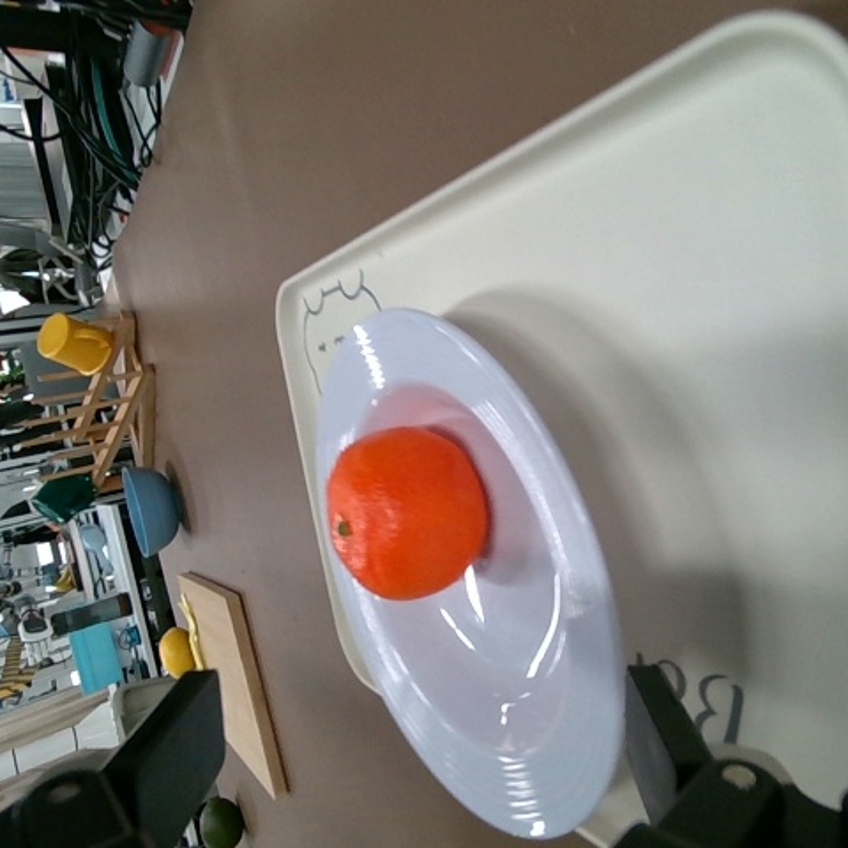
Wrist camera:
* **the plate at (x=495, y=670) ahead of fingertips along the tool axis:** 147 mm.
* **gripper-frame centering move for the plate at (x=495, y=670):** Right by 24 mm / down by 71 mm.
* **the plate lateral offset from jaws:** Right by 24 mm.
